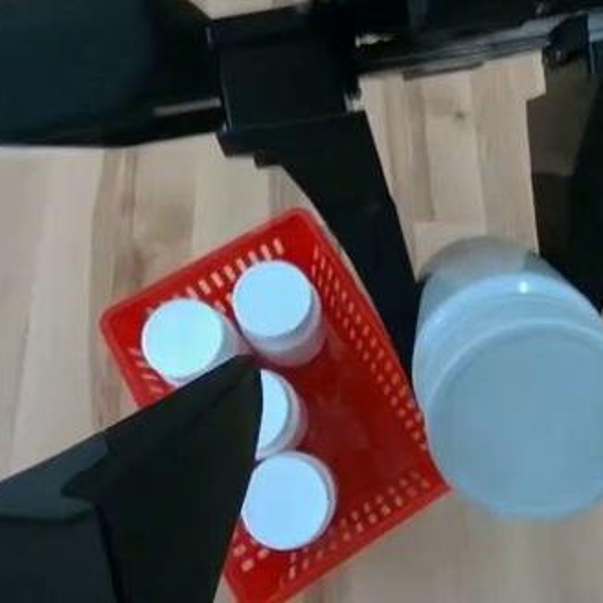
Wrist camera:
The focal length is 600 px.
Tell me the sideways offset of the held bottle near x=530, y=403 relative to the end effector. Measure in centimetres.
Answer:
1.2cm right
